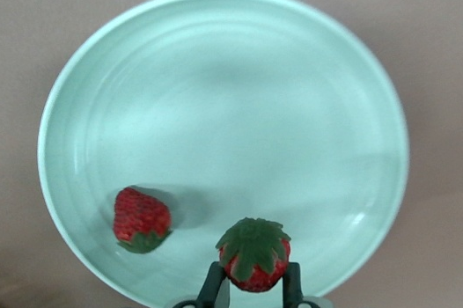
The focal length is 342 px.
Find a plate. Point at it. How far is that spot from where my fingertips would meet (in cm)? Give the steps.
Where the fingertips would meet: pixel (254, 282), depth ≈ 16.4 cm
Plate: pixel (256, 97), depth ≈ 19.2 cm
Forward = object depth − fingertip depth = 19.2 − 16.4 = 2.8 cm
Right of the fingertips ≈ 0.0 cm
Down from the fingertips ≈ -9.4 cm
Total distance = √(forward² + right² + down²) = √(2.8² + 0.0² + (-9.4)²) = 9.8 cm
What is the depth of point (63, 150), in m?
0.18
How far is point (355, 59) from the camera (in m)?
0.17
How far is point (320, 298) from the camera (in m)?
0.15
